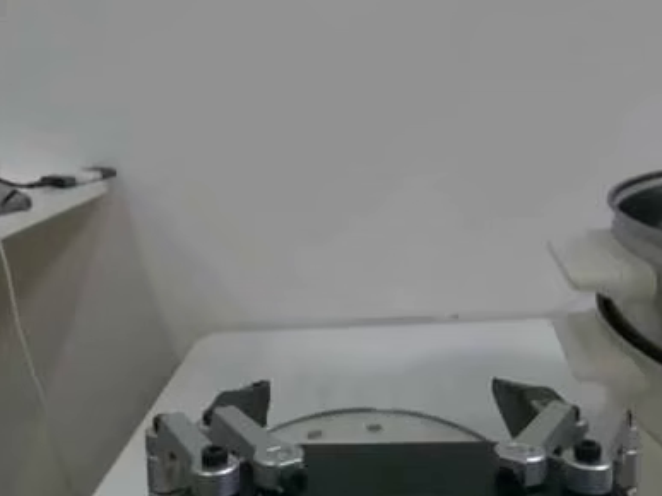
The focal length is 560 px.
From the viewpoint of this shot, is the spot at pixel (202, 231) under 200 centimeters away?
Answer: Yes
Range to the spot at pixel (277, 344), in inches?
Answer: 27.0 inches.
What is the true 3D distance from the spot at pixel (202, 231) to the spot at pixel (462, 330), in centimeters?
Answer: Around 34.6 centimeters.
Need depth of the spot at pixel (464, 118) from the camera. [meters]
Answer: About 0.642 meters.
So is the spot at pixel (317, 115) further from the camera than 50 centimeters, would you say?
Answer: Yes
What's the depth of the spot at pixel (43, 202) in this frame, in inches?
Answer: Approximately 22.7 inches.
